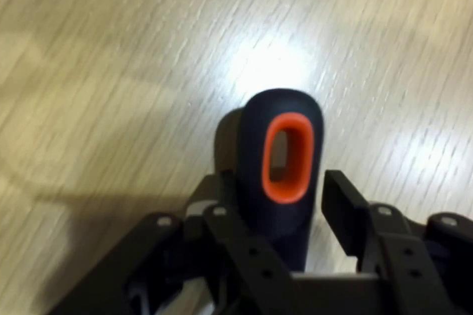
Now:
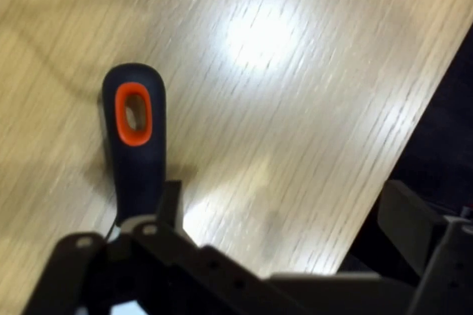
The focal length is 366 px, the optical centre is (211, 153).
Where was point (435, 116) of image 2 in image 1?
hidden
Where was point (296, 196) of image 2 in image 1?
hidden
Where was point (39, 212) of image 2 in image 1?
hidden
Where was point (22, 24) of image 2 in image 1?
[82, 38]
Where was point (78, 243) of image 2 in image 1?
on the gripper
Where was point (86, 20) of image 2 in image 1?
[168, 31]
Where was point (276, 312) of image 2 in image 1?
on the gripper
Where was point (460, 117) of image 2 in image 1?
out of view
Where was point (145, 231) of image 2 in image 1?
on the gripper
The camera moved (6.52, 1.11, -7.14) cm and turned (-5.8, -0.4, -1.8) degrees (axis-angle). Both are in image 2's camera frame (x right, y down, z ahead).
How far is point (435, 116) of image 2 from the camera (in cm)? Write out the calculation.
Same point in image 1: hidden, so can't triangulate
Depth by eye ≈ 122.2 cm
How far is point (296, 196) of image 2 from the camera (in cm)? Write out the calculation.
Same point in image 1: hidden, so can't triangulate
Depth by eye ≈ 27.2 cm
